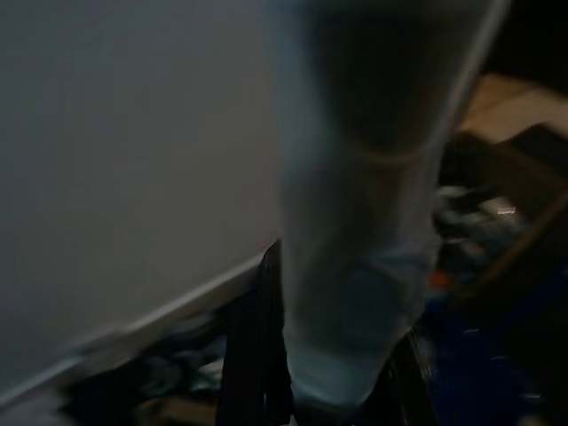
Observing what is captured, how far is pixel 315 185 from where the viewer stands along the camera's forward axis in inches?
2.01

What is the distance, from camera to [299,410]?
6.7cm

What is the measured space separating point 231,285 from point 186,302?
9.0 cm

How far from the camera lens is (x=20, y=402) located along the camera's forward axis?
570 millimetres

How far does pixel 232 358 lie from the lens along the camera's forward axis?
6.7 centimetres

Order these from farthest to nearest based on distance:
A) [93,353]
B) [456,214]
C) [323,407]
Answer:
[456,214], [93,353], [323,407]

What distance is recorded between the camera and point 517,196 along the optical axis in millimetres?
830

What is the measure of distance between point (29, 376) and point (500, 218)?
95.6 centimetres

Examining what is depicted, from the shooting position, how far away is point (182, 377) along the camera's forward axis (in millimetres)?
643

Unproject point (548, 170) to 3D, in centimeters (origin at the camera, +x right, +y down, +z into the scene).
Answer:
(76.7, -11.8, 100.7)

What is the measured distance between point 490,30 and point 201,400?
693 millimetres

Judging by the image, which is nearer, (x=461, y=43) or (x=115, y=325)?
(x=461, y=43)

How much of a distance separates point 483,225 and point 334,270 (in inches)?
34.33

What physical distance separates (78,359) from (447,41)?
2.299 feet

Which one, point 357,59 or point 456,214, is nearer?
point 357,59

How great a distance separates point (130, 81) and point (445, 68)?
1.238ft

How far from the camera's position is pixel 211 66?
1.299 feet

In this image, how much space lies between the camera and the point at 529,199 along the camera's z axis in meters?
0.82

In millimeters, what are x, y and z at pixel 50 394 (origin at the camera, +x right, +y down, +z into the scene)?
(-375, 299, 593)

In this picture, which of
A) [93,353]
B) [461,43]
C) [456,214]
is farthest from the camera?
[456,214]

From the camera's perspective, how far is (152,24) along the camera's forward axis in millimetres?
337

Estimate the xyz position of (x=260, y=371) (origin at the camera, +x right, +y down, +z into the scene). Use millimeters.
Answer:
(-3, 28, 64)

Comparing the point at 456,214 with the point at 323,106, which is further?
the point at 456,214
